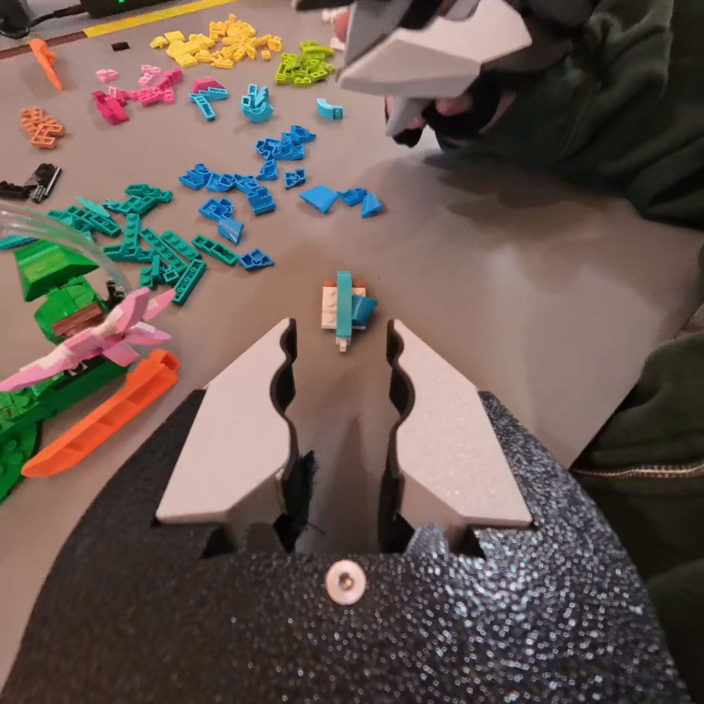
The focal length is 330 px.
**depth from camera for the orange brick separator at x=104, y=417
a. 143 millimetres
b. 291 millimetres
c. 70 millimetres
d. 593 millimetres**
a

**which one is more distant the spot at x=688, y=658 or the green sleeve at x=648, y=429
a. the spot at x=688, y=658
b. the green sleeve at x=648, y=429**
b

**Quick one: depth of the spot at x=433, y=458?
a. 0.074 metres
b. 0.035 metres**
a

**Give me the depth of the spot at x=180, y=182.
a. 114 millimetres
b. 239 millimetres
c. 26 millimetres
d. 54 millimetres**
b

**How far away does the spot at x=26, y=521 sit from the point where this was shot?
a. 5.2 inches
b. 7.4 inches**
a

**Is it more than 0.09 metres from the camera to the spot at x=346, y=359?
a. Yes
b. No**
a

